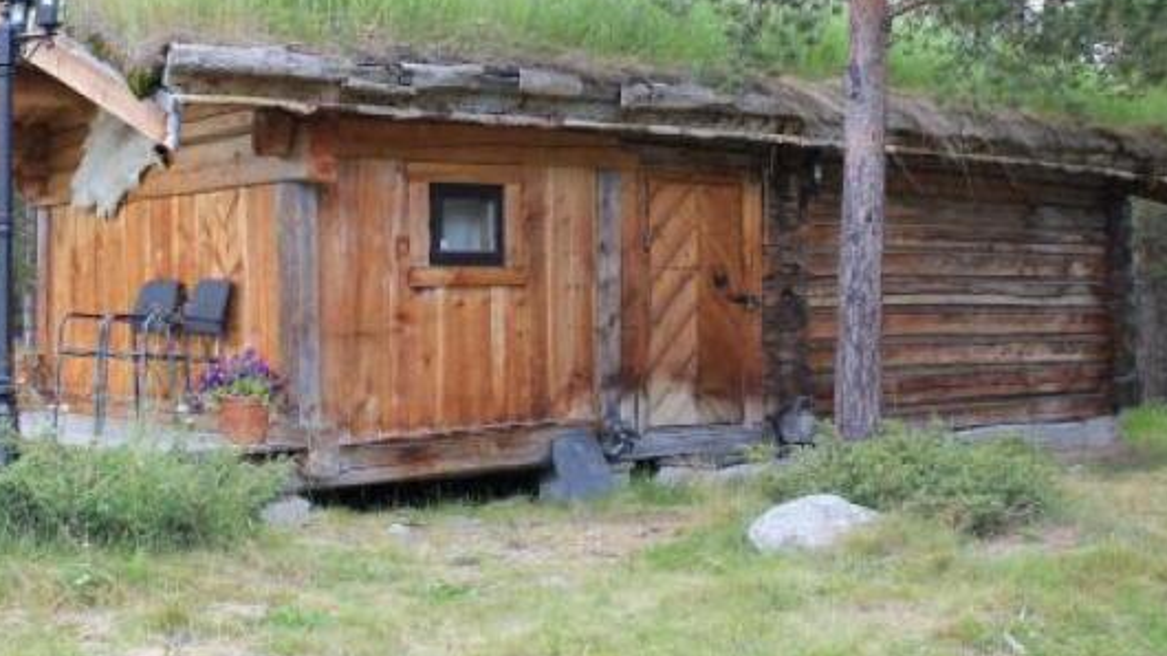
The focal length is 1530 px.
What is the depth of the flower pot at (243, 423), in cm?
866.4
